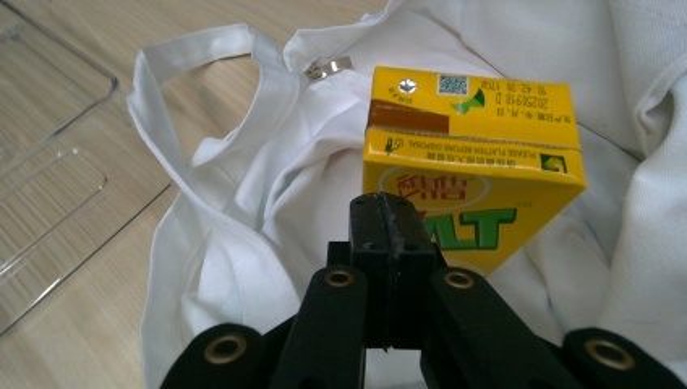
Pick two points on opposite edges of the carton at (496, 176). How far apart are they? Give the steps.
True span ≈ 6.1 cm
Opposite edges: (365, 163), (585, 185)
Apparent span = √((585 − 365)² + (185 − 163)²) = 221 px
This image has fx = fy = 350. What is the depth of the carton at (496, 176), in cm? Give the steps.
Distance from the camera = focal length × true span ÷ apparent span = 350 × 6.1 ÷ 221 = 9.7 cm
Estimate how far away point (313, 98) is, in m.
0.223
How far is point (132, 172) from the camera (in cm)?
23.7
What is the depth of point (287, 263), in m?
0.162
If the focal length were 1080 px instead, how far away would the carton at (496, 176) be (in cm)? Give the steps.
Distance from the camera = focal length × true span ÷ apparent span = 1080 × 6.1 ÷ 221 = 29.8 cm
